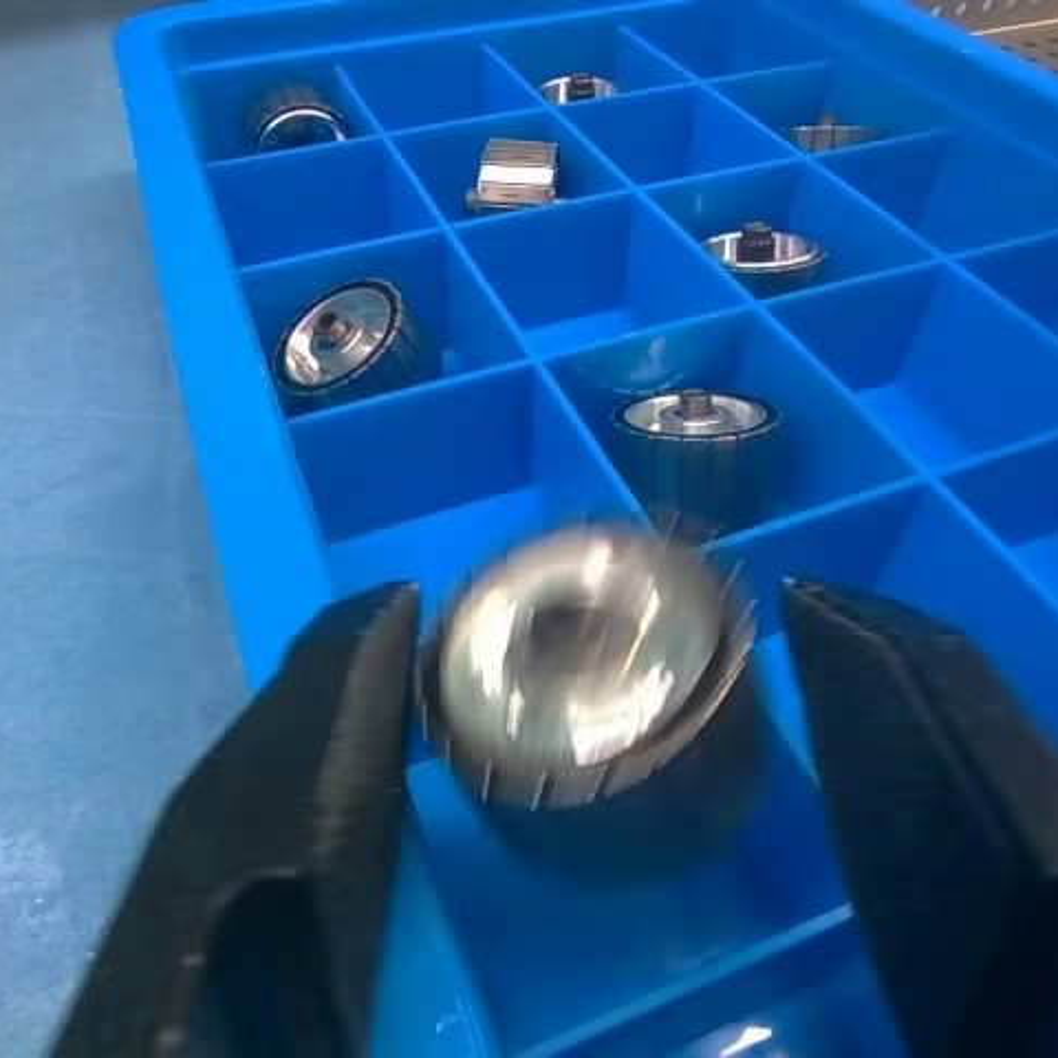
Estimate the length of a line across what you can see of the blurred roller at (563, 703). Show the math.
Real span ≈ 3.7 cm
Edges: (419, 703), (754, 703)
Span in pixels = 754 - 419 = 335 px
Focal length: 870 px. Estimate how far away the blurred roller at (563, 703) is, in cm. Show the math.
Depth = focal length · real span / span in pixels = 870 · 3.7 / 335 = 9.6 cm
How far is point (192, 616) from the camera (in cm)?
19.1
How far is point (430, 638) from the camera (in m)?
0.102
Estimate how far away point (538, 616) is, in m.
0.099
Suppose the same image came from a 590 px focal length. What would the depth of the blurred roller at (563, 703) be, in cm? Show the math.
Depth = focal length · real span / span in pixels = 590 · 3.7 / 335 = 6.5 cm
